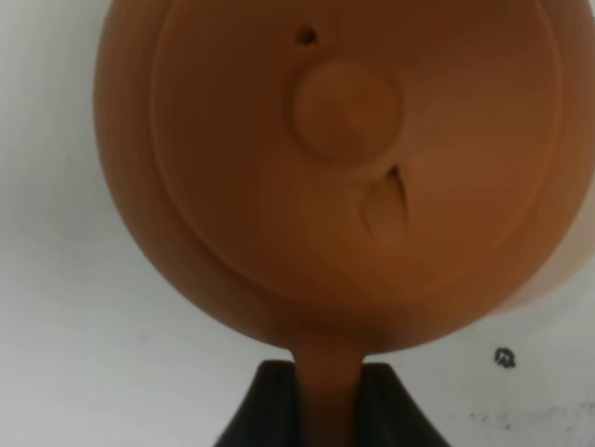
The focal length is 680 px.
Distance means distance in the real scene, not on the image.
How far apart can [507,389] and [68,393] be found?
0.185 metres

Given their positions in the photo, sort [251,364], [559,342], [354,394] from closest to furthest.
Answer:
[354,394], [559,342], [251,364]

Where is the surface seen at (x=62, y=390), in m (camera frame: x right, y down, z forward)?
(-0.102, 0.073, 0.304)

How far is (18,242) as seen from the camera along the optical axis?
0.284 meters

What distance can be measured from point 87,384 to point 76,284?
0.153 feet

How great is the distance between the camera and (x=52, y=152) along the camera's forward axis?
264 millimetres

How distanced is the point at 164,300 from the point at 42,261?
0.055 m

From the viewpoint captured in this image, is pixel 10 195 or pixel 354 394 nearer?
pixel 354 394

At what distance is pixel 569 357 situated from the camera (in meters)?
0.225

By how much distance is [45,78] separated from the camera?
0.834ft

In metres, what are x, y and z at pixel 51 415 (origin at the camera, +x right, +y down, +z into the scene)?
(-0.109, 0.086, 0.311)

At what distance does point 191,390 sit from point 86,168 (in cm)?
9.8

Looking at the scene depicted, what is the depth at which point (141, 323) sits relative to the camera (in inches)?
10.92

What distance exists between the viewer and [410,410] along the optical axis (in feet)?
0.336

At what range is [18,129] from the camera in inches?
10.46

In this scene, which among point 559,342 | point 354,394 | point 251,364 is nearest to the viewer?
point 354,394

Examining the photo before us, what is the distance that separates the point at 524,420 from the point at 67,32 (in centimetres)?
20.9

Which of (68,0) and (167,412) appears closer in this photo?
(68,0)

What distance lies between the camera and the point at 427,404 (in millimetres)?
248

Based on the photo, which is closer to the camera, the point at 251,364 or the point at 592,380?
the point at 592,380

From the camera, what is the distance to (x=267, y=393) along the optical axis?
10.6 cm

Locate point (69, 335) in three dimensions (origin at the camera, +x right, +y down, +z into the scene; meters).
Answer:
(-0.096, 0.047, 0.292)

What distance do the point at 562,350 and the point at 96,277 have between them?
17.6 centimetres
